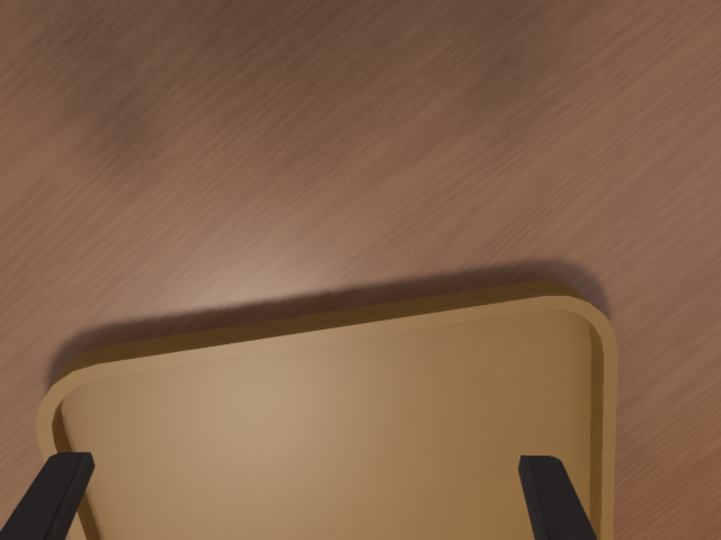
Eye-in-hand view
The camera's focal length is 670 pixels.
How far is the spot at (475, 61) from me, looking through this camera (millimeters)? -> 184 mm.
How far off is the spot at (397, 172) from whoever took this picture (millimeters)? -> 193 mm.
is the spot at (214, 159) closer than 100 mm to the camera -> No.
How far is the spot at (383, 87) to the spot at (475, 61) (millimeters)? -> 26 mm.
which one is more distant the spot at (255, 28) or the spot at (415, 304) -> The spot at (415, 304).
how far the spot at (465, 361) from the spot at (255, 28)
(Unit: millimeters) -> 117 mm.
